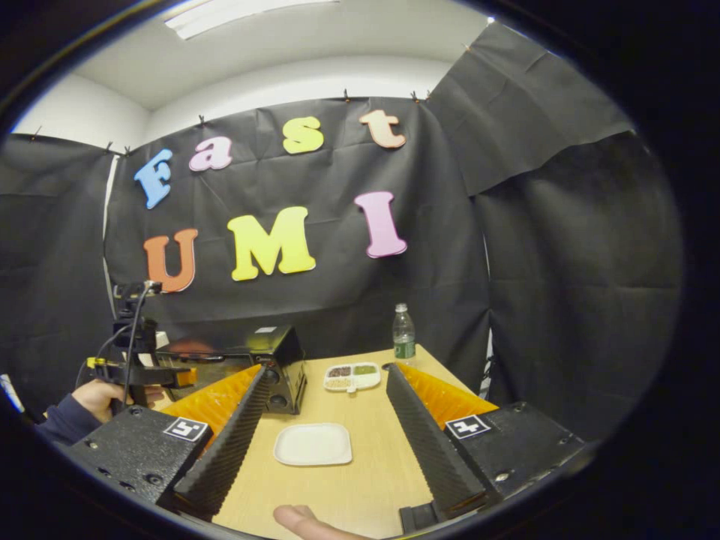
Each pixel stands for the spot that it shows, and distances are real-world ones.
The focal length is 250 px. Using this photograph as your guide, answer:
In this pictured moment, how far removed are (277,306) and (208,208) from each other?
0.59m

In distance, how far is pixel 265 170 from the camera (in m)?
0.92

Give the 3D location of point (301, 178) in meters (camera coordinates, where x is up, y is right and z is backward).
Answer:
(0.460, -0.242, -0.948)

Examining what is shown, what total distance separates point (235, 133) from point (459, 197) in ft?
3.79

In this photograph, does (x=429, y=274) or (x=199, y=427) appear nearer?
(x=199, y=427)

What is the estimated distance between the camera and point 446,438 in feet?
0.21

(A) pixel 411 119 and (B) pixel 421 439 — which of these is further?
(A) pixel 411 119

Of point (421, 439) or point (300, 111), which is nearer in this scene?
point (421, 439)

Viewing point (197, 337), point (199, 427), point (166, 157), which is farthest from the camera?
point (166, 157)

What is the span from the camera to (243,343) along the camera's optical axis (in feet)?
1.57

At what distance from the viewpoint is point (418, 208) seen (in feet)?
3.27

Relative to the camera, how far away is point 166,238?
816 millimetres

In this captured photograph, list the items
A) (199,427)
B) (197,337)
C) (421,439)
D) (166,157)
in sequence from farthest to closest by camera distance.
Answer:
(166,157) → (197,337) → (421,439) → (199,427)

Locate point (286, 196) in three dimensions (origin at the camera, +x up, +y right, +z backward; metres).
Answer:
(0.359, -0.304, -0.941)

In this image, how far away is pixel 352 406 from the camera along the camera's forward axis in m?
0.48

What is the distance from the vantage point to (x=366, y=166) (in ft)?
3.20

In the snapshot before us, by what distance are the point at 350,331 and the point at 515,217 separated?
845 millimetres

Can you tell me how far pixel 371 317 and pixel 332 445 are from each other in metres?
0.64

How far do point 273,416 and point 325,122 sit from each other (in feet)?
4.41

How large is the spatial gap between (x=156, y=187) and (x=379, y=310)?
129.4 cm

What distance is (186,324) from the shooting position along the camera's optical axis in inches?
32.42

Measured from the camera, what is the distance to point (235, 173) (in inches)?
35.29

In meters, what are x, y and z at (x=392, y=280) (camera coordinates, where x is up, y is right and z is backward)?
(-0.046, 0.134, -0.961)
